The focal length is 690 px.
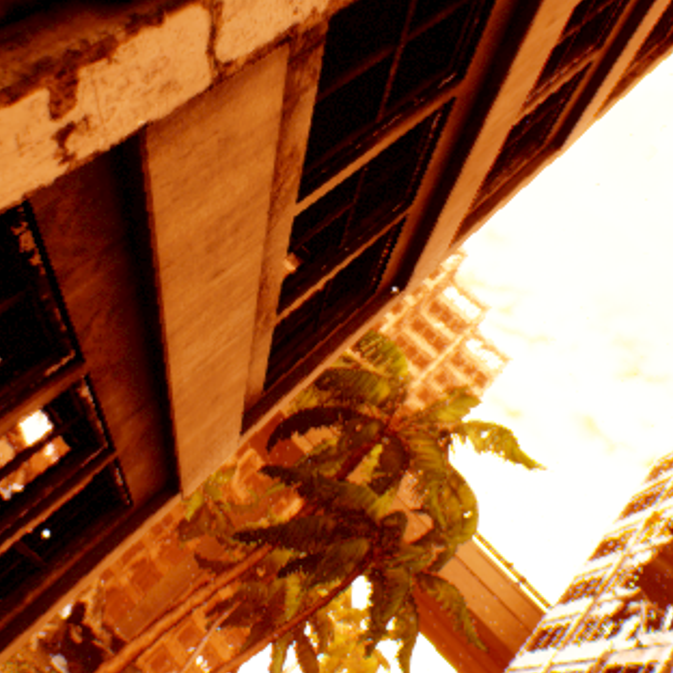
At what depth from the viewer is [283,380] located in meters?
6.68

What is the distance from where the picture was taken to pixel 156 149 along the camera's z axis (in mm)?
2209

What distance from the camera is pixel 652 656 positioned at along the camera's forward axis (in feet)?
86.7

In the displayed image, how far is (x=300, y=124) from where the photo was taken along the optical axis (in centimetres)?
318

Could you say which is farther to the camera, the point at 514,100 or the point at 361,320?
the point at 361,320

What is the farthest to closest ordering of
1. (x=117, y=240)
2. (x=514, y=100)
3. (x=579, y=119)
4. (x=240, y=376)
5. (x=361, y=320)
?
(x=579, y=119)
(x=361, y=320)
(x=514, y=100)
(x=240, y=376)
(x=117, y=240)

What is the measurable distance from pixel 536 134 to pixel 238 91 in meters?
6.51

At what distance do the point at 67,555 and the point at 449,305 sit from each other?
2883 inches

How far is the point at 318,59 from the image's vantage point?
2.87m

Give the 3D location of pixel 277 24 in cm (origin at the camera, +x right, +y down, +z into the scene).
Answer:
(-19, -101, 210)

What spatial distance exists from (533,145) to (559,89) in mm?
862

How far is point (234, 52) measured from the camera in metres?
2.03

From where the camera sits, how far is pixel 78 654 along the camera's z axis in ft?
66.8

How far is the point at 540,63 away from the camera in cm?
514

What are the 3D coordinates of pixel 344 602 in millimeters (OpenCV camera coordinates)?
(110, 16716, 48580)

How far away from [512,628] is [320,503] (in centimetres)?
2952

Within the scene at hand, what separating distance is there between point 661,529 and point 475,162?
34105mm

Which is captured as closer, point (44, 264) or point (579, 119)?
point (44, 264)

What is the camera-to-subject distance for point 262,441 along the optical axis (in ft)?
178

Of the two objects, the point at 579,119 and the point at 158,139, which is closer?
the point at 158,139

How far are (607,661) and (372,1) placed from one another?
2939 cm

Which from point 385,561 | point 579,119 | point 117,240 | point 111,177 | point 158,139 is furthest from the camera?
point 385,561

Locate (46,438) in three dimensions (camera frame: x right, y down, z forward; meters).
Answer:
(-1.61, 0.55, 3.77)
